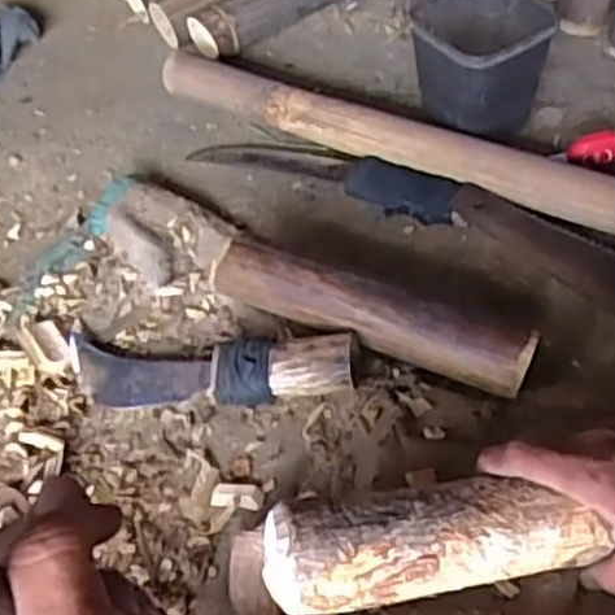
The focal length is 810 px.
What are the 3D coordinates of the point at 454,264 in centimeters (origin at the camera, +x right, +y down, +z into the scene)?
(13.2, -3.9, 72.3)

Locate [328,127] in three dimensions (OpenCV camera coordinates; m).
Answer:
(0.021, -0.177, 0.793)

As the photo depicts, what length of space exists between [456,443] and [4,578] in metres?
0.392

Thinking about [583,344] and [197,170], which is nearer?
[583,344]

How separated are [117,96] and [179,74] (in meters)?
0.092

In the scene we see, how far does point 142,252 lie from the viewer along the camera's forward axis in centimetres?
74.3

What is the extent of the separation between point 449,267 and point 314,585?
0.336 m

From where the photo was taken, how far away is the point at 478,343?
605mm

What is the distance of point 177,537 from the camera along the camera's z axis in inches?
23.41

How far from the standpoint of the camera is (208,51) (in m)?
0.903

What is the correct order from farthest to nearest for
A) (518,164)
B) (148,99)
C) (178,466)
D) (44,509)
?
(148,99) → (518,164) → (178,466) → (44,509)

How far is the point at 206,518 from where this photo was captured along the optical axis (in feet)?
1.963

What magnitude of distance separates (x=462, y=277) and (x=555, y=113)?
240 millimetres

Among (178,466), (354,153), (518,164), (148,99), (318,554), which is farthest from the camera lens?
(148,99)

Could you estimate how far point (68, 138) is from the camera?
868 millimetres

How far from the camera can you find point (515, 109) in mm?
772

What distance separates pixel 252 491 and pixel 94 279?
0.849 ft

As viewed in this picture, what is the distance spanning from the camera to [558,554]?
0.502 meters

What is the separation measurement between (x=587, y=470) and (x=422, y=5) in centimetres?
46.3

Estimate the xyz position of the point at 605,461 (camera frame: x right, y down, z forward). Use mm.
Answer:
(182, 94, 492)

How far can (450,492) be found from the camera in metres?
0.512

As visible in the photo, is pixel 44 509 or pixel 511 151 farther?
pixel 511 151

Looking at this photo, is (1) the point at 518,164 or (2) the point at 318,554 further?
(1) the point at 518,164
